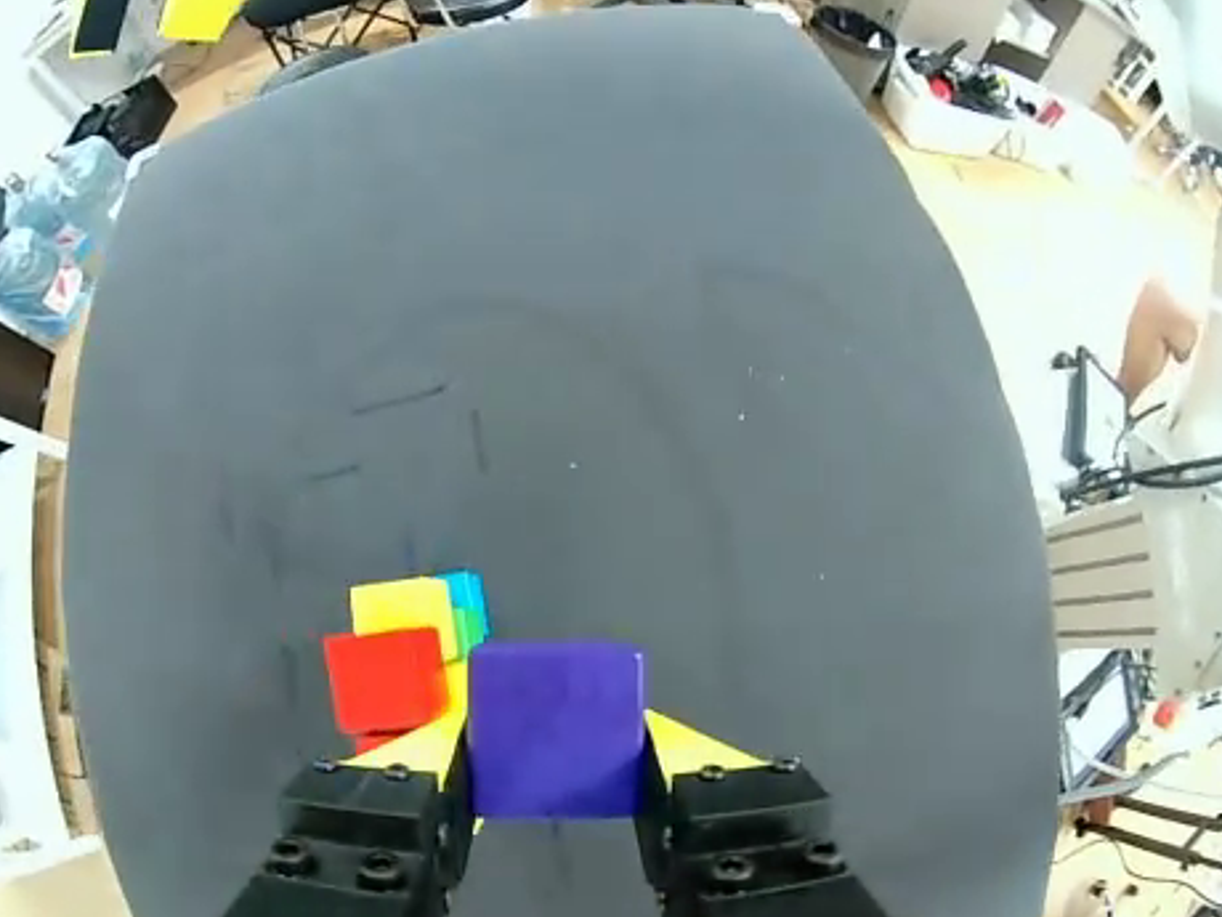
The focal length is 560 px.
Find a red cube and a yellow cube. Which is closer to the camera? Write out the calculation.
Red cube: at (386, 673), depth ~ 15.7 cm
Yellow cube: at (405, 602), depth ~ 19.2 cm
Compare the depths: 15.7 < 19.2
Answer: red cube
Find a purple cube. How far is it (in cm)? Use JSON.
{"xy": [553, 705], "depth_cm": 10.2}
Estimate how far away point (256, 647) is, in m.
0.282
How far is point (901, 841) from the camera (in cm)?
23.1
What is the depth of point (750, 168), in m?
0.317
